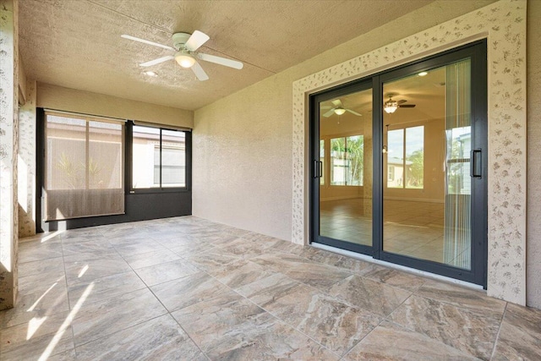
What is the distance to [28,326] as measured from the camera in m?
1.73

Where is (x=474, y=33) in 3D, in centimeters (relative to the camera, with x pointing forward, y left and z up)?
(222, -184, 132)

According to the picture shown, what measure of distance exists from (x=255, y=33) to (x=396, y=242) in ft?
10.8

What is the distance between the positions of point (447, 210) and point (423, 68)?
5.08ft

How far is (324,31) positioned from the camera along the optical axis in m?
2.98

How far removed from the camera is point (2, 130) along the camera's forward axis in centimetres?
195

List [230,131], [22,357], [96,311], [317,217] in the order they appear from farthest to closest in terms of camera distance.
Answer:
1. [230,131]
2. [317,217]
3. [96,311]
4. [22,357]

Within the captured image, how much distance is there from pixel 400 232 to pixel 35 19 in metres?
5.53

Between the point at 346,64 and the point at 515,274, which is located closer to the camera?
the point at 515,274

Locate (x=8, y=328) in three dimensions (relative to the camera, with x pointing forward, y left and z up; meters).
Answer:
(1.71, 1.82, -1.03)

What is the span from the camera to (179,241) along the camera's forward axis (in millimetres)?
4023

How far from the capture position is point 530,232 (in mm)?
1990

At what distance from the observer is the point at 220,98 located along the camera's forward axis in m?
5.59

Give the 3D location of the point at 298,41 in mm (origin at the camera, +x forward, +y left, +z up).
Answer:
(3174, -365, 1798)

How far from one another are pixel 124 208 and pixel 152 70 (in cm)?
327

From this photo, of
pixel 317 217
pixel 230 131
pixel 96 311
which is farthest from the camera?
pixel 230 131

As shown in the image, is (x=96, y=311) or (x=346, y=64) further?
(x=346, y=64)

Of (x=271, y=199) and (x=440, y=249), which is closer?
(x=440, y=249)

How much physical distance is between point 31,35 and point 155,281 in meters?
3.38

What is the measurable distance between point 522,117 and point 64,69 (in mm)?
5943

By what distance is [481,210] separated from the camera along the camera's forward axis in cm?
227

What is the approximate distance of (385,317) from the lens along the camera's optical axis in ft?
6.05

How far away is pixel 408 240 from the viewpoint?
345 centimetres
